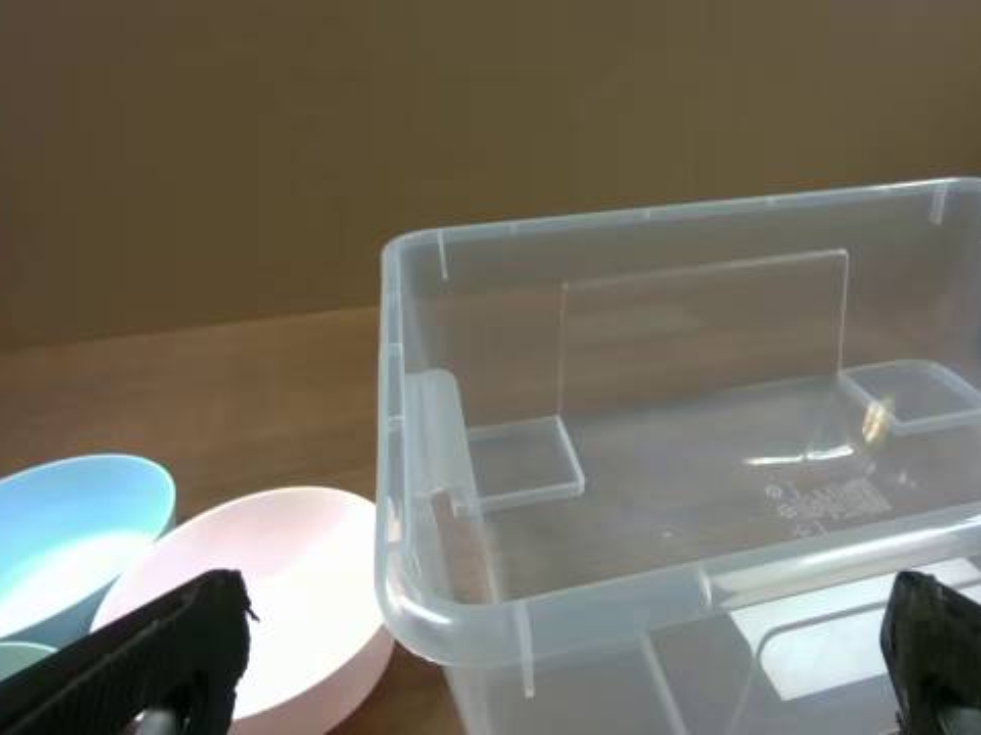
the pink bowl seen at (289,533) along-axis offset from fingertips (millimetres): 174
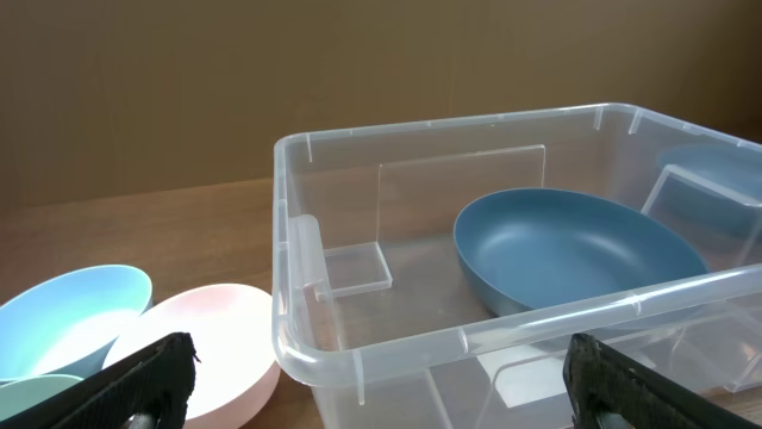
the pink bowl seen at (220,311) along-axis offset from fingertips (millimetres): 174
